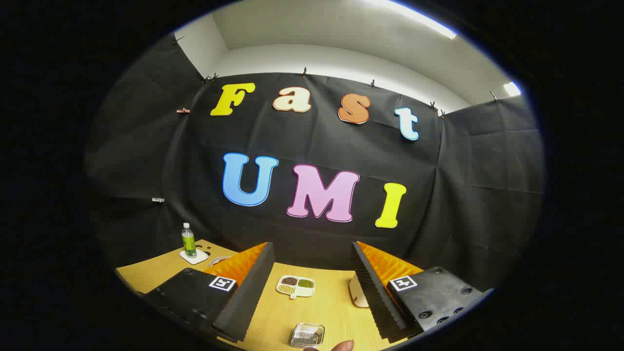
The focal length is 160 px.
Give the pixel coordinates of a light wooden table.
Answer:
(321,312)

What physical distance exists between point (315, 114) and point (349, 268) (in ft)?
3.50

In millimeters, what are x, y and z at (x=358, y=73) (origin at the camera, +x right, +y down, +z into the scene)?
(298, -873, 848)

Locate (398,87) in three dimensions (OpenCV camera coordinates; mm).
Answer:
(604, -800, 856)

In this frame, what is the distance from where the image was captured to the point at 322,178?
0.83 m

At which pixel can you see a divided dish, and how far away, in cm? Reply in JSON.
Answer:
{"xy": [296, 285], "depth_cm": 54.1}

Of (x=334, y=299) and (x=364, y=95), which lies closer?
(x=334, y=299)

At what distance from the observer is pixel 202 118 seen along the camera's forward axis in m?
0.81

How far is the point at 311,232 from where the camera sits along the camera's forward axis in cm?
83.0

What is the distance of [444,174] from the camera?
81.1 cm

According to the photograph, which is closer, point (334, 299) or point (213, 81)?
point (334, 299)

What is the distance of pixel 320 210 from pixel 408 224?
22.77 inches

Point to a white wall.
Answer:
(341,61)

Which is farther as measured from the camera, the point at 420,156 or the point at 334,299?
the point at 420,156

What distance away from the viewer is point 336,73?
0.84 m

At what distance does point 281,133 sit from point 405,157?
29.24 inches

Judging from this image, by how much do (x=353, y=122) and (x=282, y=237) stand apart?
2.767ft

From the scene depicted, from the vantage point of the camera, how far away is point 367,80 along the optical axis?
850mm

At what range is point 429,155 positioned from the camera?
2.816 ft

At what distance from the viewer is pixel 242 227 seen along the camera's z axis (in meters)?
0.82

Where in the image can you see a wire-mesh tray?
[306,336]
